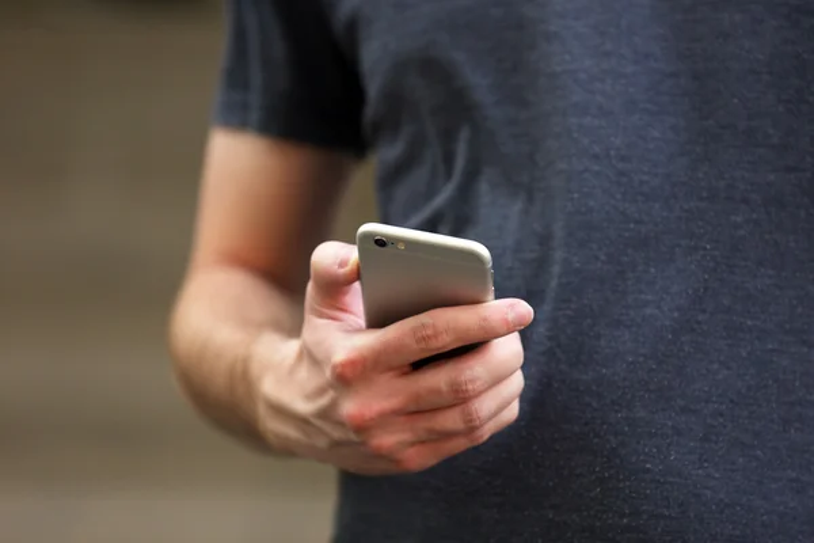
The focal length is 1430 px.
Input: Does the smartphone at <419, 274> lie beyond 100 cm of the camera? Reply YES or NO.
Output: NO.
Input: distance from camera to the point at <689, 428>? (in centimeters)
Output: 77.6 cm.
Input: Quick check: how far is the smartphone at <419, 274> from the point at <425, 367>? (in centimeters)
Output: 5.0 cm.
Input: Is the point at <425, 367> at a shallower depth than the point at <345, 90>? Reply YES or NO.
Output: YES.
Input: In the actual world, the point at <506, 314> is how far from the point at <689, 428>? (in centimeters)
Output: 14.7 cm.
Input: What's the camera depth reading for the point at <506, 314>? (in centimeters)
Output: 69.5 cm.
